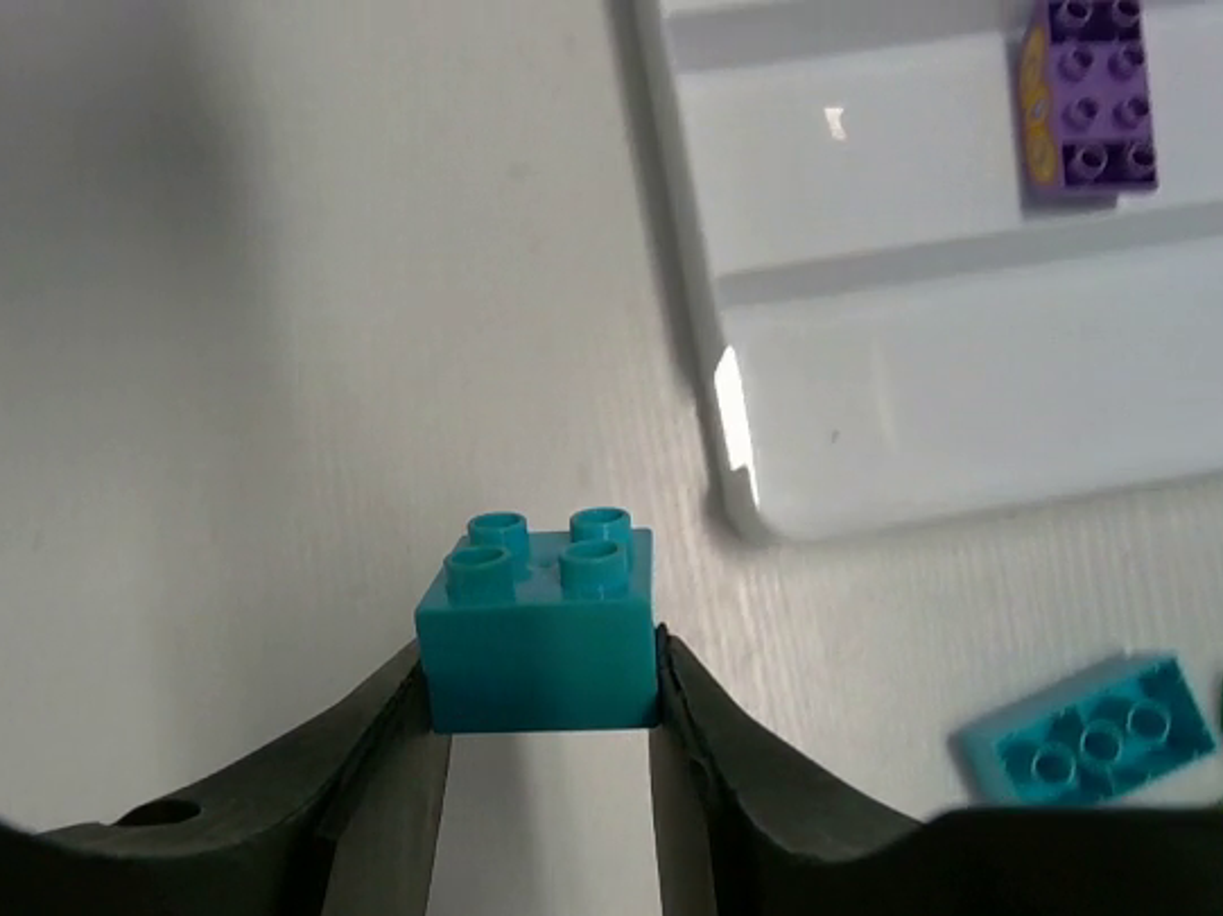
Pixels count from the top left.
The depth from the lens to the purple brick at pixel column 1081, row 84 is 27.2 cm.
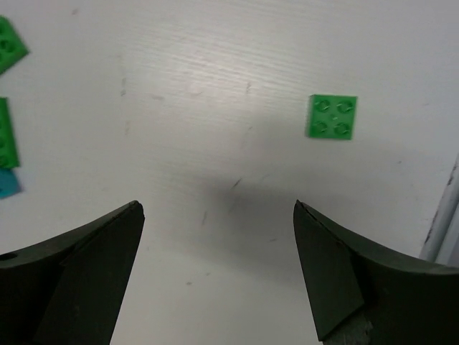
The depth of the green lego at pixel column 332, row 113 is 20.6 cm.
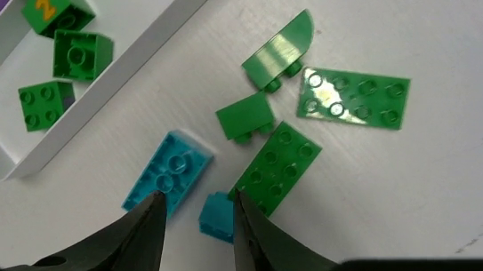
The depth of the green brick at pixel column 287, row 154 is 22.5 cm.
